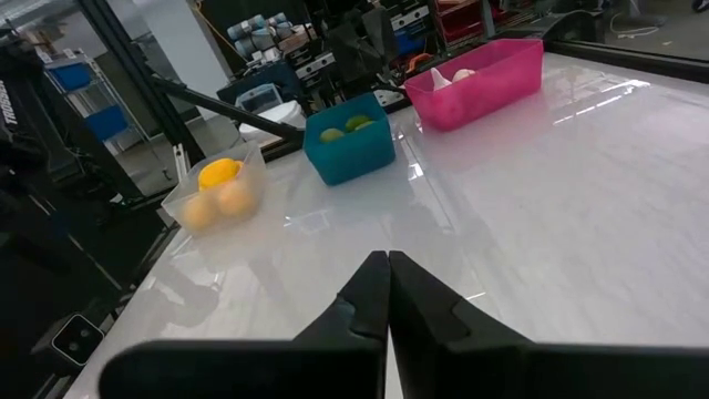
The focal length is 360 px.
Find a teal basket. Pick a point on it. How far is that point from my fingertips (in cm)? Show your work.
Where the fingertips would meet: at (391, 262), depth ≈ 10.9 cm
Teal basket: at (351, 146), depth ≈ 48.9 cm
Forward = object depth - fingertip depth = 48.9 - 10.9 = 38.0 cm
Right of the fingertips ≈ -1.7 cm
Down from the fingertips ≈ -9.2 cm
Straight-line distance = √(forward² + right² + down²) = √(38.0² + (-1.7)² + (-9.2)²) = 39.1 cm
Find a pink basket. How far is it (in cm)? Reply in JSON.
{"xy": [476, 80], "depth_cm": 49.8}
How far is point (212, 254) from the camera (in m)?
0.484
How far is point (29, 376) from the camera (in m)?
0.395
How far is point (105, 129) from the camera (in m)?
3.645
